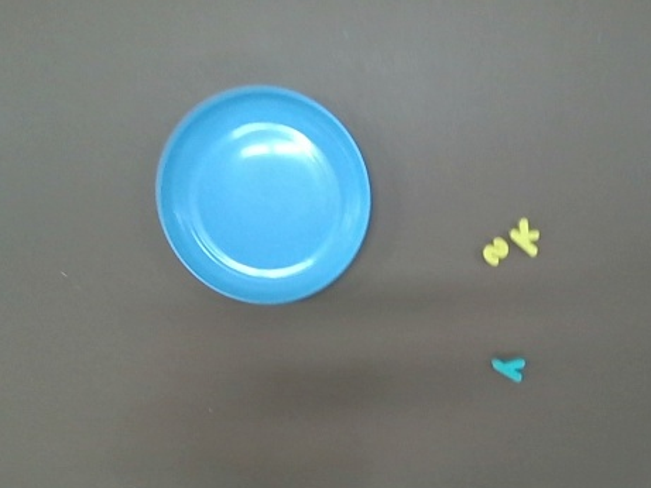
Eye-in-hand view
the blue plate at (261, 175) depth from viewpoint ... 52 centimeters
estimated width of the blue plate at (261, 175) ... 20 centimeters
